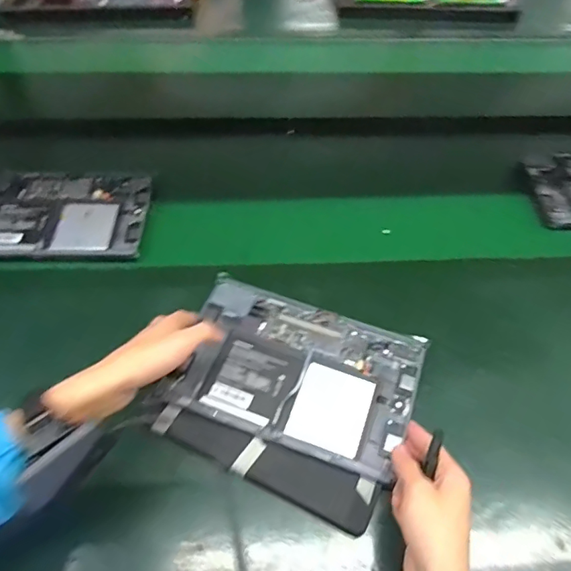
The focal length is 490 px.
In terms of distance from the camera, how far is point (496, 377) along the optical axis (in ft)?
1.855

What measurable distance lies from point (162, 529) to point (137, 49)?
1.114m

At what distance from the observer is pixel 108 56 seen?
1.187 metres

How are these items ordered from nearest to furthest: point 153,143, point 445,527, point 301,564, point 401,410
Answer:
1. point 445,527
2. point 301,564
3. point 401,410
4. point 153,143

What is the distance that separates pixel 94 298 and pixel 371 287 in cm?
35.7

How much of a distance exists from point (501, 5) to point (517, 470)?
3.618ft

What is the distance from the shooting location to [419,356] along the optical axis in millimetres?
545

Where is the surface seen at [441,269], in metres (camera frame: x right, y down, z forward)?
(0.203, -0.021, 0.637)

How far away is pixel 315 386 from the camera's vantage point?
518 millimetres

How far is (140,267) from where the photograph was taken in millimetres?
640

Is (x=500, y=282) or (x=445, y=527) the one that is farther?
(x=500, y=282)

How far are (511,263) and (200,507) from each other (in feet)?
1.588

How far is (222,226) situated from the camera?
0.706m

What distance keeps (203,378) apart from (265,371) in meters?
0.066

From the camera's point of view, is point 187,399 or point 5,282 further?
point 5,282

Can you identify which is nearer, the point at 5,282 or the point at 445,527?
the point at 445,527

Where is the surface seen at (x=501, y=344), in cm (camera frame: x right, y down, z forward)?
(25.9, 7.0, 58.6)

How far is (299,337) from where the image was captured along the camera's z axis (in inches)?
21.98

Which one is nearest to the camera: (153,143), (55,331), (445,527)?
(445,527)

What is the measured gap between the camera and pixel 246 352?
0.541 metres

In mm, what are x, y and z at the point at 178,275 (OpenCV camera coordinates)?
(-137, -13, 625)

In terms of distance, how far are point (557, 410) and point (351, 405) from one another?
0.776 feet

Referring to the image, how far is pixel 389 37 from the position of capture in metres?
1.204
